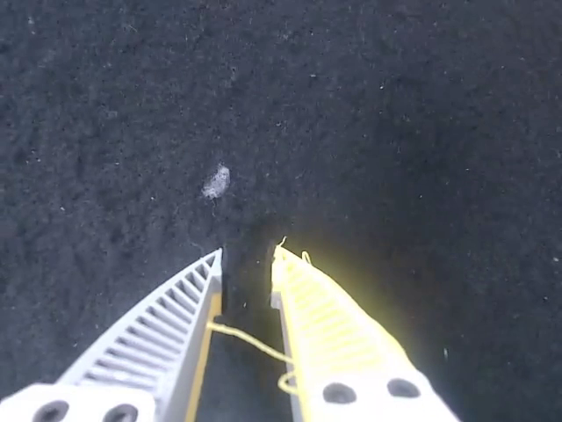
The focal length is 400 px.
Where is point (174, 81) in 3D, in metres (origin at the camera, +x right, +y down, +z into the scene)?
(-0.040, -0.051, 0.164)

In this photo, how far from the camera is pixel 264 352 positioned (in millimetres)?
134

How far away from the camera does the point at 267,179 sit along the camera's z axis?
152 mm

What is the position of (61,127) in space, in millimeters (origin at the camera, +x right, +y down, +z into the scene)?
(-84, -31, 159)

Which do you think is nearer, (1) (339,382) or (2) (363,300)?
(1) (339,382)

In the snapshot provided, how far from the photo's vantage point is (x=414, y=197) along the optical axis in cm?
14.8

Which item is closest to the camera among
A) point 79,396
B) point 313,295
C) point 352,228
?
point 79,396

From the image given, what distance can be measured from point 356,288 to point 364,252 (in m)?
0.013

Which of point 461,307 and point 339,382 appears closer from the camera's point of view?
point 339,382

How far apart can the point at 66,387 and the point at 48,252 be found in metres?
0.087

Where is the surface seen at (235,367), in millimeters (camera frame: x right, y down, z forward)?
(-12, 54, 133)

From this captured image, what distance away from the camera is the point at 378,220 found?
0.480 ft

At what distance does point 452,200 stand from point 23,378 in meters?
0.162

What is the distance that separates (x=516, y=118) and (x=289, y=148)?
0.294ft

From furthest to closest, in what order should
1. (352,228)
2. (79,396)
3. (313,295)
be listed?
(352,228) → (313,295) → (79,396)

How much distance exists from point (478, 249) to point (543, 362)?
0.041 metres

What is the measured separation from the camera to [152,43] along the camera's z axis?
0.169m

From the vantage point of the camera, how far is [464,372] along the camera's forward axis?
13.0cm

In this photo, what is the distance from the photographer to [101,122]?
0.159 metres

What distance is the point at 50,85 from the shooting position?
6.40 inches

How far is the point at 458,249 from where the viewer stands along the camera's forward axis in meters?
0.142

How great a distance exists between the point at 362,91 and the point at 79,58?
0.386ft
